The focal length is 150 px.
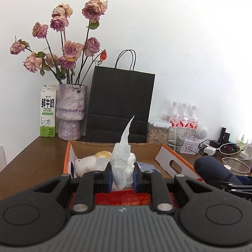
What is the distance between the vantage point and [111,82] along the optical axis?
568 mm

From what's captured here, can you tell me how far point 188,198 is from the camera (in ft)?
0.214

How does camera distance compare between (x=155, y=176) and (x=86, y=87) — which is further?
(x=86, y=87)

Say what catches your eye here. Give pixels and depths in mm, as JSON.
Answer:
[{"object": "crumpled white tissue", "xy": [123, 165], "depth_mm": 117}, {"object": "case", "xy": [213, 170], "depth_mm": 203}]

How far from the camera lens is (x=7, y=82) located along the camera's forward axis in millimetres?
584

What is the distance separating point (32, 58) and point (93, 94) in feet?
0.938

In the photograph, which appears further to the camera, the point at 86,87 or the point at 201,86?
the point at 201,86

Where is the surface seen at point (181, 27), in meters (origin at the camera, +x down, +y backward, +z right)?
(-0.550, -0.623, 0.308)

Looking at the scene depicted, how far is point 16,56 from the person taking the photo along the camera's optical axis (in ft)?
1.826

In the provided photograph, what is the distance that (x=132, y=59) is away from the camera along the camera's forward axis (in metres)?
0.646

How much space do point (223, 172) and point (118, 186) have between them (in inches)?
7.55

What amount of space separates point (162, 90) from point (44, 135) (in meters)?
0.608

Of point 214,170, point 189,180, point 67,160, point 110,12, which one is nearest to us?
point 189,180

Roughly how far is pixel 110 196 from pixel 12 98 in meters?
0.761

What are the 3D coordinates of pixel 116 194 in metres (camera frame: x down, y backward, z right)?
(0.123, -0.242, -0.017)

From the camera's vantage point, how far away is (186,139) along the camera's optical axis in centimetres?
66.3

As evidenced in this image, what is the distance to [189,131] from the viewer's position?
721 millimetres

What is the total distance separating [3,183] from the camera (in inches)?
9.80
